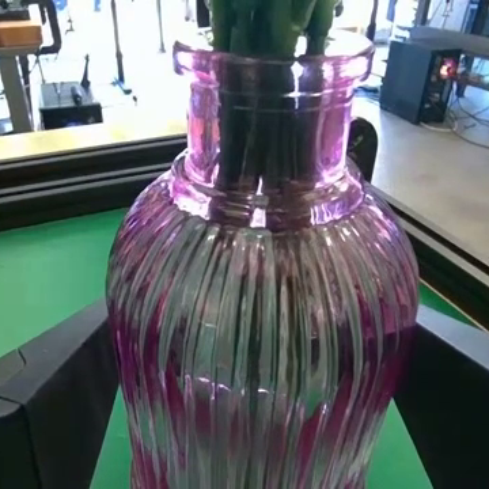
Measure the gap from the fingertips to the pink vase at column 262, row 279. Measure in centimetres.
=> approx 4.2cm
